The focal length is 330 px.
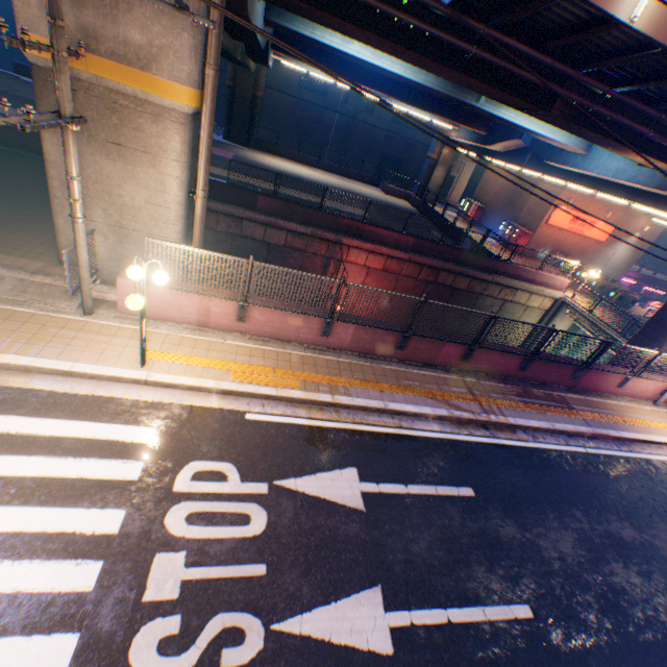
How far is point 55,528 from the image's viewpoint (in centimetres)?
467

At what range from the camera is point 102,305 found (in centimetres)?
834

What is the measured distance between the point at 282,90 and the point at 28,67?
24.5 metres

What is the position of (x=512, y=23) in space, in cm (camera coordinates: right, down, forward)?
(545, -945, 1016)

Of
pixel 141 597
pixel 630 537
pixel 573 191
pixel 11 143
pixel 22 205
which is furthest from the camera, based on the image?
pixel 573 191

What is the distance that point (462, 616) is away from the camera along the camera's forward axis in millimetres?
5289

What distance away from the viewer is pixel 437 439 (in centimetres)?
838

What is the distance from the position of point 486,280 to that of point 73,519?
22549 millimetres

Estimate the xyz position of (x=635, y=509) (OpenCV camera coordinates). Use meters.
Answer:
(7.64, 4.45, 8.45)

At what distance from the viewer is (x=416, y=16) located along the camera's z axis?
396 inches

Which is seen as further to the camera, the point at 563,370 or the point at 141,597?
the point at 563,370

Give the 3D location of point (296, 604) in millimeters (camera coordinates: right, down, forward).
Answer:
(-530, 3889, 4777)

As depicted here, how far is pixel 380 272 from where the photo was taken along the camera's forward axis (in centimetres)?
2039

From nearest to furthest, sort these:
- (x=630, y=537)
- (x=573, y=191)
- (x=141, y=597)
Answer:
(x=141, y=597), (x=630, y=537), (x=573, y=191)

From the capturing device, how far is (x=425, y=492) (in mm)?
6984

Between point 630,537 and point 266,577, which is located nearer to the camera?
point 266,577

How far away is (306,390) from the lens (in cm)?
811

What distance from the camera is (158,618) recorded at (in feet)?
13.9

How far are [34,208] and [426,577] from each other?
15.1 m

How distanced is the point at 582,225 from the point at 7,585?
37995 millimetres

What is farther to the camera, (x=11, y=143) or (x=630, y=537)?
(x=11, y=143)

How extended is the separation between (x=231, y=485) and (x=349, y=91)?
4996 cm

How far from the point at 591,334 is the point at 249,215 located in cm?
2221
